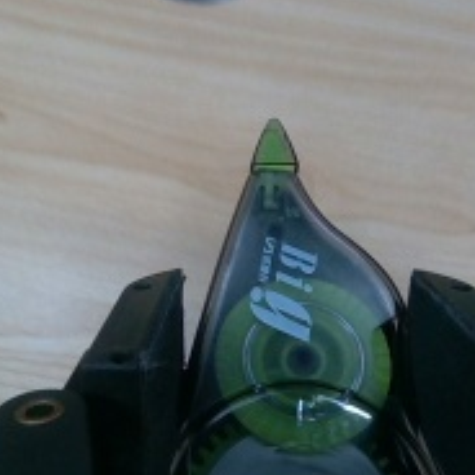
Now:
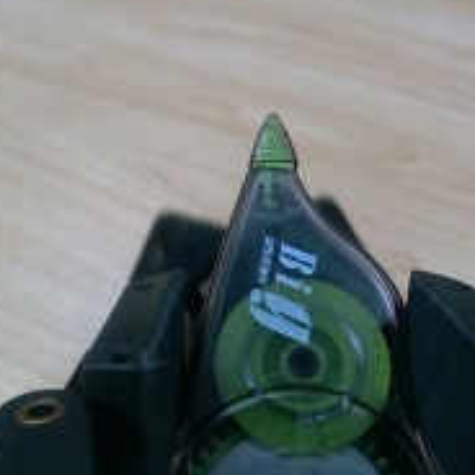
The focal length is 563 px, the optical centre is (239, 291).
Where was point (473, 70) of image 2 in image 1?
out of view
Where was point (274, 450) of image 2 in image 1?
moved
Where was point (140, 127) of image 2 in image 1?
out of view
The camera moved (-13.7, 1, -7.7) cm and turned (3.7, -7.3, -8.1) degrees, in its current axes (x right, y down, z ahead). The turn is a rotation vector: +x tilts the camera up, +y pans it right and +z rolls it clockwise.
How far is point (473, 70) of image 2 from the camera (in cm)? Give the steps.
In image 1: out of view, so can't triangulate
Estimated depth ~ 32.0 cm
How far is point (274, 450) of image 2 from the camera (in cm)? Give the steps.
In image 1: it moved, so can't triangulate
Estimated depth ~ 8.3 cm
